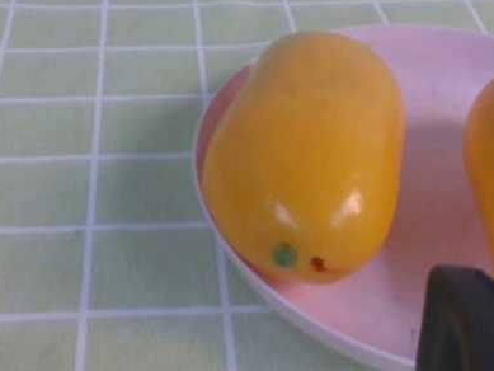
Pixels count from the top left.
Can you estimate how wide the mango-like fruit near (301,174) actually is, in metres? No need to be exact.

around 0.06 m

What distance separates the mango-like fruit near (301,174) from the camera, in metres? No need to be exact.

around 0.23 m

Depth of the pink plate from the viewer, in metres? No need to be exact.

around 0.26 m

